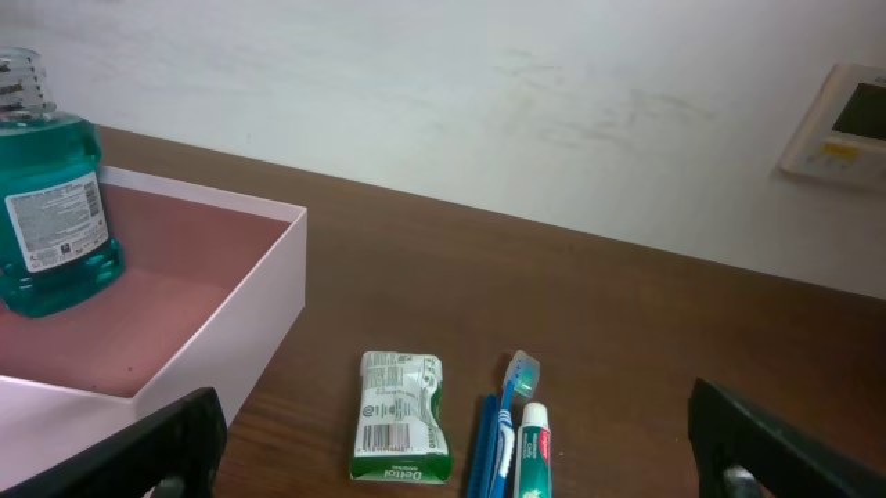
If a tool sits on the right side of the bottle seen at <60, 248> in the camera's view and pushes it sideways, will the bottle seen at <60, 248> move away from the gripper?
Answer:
yes
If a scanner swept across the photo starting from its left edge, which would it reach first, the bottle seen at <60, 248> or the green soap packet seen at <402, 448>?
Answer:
the bottle
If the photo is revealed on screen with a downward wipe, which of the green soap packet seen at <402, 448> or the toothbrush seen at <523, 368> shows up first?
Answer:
the toothbrush
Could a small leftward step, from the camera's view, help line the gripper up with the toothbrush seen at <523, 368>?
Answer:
no
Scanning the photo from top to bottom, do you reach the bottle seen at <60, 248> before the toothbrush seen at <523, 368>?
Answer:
yes
